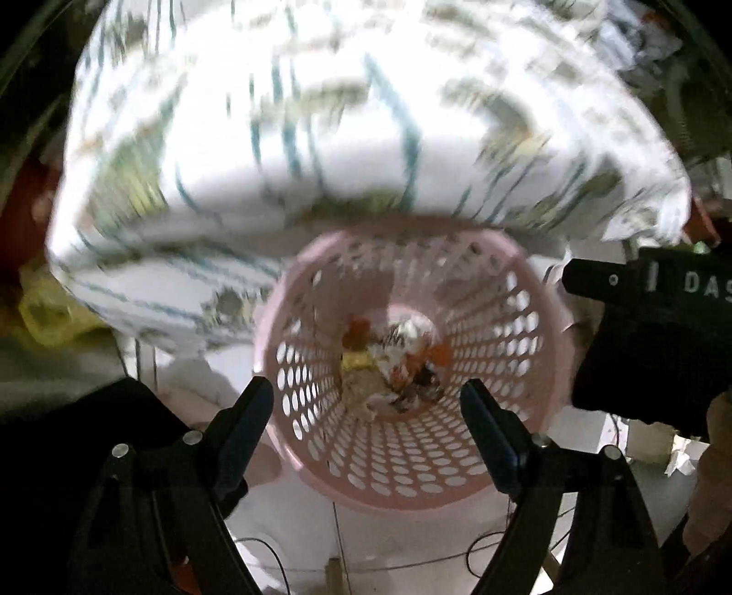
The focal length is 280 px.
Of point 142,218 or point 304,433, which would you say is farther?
point 304,433

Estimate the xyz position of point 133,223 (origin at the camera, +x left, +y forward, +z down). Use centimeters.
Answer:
(9.9, 8.7, -3.5)

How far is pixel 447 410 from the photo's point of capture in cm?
33.7

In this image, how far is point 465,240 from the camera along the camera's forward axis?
0.223m

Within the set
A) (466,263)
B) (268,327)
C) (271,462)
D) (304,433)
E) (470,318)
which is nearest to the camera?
(268,327)

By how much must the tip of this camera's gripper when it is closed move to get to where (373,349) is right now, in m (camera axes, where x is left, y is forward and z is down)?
(-0.013, 0.256, 0.027)

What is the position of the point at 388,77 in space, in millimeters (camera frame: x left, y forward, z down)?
(-11, 97, -104)

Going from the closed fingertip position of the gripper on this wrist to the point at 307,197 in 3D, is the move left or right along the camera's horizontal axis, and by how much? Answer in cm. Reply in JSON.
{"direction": "left", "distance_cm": 2.4}

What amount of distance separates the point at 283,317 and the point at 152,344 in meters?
0.161

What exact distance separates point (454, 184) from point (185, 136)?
124mm

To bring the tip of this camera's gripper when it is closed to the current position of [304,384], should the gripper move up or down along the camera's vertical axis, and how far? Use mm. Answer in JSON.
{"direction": "down", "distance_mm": 42}

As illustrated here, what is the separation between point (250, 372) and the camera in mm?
393

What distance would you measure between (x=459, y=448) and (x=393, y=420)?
0.138 metres

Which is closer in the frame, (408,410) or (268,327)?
(268,327)

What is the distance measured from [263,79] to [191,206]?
72mm

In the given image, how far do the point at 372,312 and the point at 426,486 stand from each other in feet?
0.836

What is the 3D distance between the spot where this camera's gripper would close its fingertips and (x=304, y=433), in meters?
0.118

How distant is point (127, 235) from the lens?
0.091m

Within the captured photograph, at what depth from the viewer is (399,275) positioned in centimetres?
32.0

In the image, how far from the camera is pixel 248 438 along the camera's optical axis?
82 mm

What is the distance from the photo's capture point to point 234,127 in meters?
0.089

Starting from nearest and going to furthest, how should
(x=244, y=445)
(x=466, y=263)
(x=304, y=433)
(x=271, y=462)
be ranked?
(x=244, y=445)
(x=304, y=433)
(x=466, y=263)
(x=271, y=462)

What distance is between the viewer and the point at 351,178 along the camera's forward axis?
10.2 cm

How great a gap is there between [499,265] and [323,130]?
195mm

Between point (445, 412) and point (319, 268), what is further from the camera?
point (445, 412)

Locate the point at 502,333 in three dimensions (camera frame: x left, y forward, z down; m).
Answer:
(-0.146, 0.271, 0.031)

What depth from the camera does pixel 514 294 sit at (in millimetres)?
234
